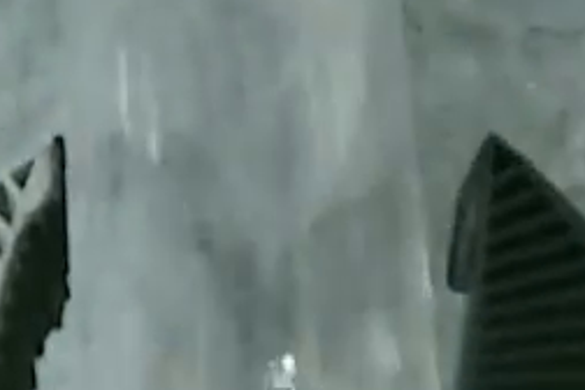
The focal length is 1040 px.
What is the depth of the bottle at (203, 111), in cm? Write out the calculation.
True size ≈ 4.6 cm
Edge pixels: (65, 129), (406, 87)
Apparent size = sqrt((406 - 65)^2 + (129 - 87)^2) = 344 px
Depth = focal length * true size / apparent size = 1040 * 4.6 / 344 = 13.9 cm
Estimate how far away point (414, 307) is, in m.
0.138
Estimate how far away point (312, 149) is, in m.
0.137
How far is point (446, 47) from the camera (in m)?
0.141
